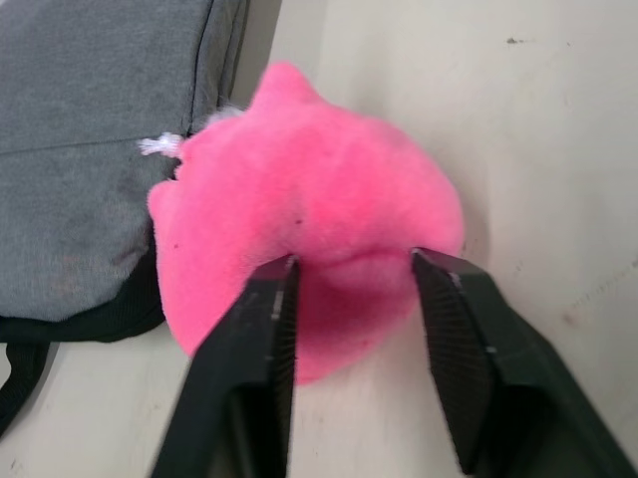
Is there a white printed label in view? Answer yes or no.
No.
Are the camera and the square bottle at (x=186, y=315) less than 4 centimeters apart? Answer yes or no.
Not in frame.
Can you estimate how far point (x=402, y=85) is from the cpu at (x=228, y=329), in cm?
Not in the image.
Please determine how far apart point (x=203, y=251) and point (x=217, y=34) are. (in cm)
12.2 centimeters.
Locate a pink fluffy ball and estimate the distance from the camera (cm).
(x=308, y=233), 9.5 centimeters
